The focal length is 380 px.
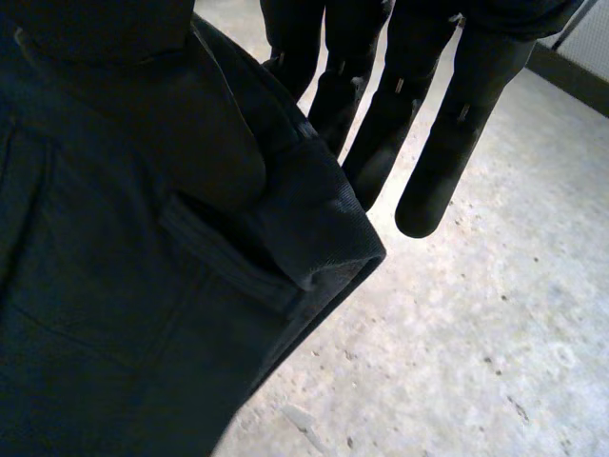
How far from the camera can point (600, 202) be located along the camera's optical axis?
89.1 cm

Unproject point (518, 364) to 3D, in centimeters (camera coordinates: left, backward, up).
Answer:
(-33.4, -57.2, -21.4)

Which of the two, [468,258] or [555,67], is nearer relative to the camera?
[468,258]

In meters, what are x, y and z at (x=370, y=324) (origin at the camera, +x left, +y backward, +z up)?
(-0.103, -0.558, -0.147)

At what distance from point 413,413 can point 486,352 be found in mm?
168

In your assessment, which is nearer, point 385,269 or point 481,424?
point 481,424

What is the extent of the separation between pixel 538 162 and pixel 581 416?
615mm

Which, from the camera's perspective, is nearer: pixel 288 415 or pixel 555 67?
pixel 288 415

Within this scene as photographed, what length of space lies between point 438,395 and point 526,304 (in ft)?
0.870

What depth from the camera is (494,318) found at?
61.6 cm

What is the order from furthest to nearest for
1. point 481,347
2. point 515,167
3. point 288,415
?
point 515,167 → point 481,347 → point 288,415

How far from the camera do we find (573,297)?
2.243 ft

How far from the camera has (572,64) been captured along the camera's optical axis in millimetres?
1201

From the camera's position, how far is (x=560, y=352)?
1.973 feet

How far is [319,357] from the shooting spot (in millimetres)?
509

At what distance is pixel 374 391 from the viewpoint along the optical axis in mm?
497

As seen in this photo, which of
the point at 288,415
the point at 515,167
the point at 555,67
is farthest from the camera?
the point at 555,67

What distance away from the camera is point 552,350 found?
600 mm

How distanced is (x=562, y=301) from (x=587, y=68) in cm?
92.7

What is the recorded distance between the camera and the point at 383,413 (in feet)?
1.581

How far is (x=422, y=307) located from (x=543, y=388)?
0.208m

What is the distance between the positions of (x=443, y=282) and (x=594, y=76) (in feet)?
3.411

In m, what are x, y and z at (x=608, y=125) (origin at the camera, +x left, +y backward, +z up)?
(-0.952, -1.150, 0.310)
